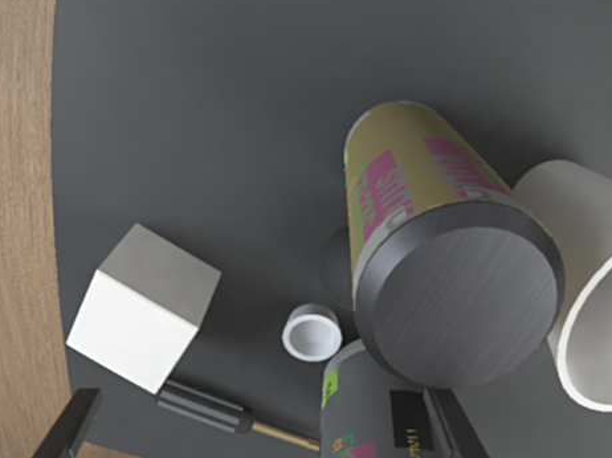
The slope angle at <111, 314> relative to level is 0 deg.
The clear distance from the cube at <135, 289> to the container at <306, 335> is 4 centimeters.
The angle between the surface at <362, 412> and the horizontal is 90 deg.
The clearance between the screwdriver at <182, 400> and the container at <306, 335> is 6 centimeters.
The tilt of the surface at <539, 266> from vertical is 90 deg.
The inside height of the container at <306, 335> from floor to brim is 1 centimeter.
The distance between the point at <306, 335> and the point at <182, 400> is 9 centimeters.
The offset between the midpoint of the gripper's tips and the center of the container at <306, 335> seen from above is 7 centimeters.
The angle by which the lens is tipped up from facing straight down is 25 deg.
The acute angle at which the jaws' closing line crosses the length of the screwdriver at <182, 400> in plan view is 23 deg.
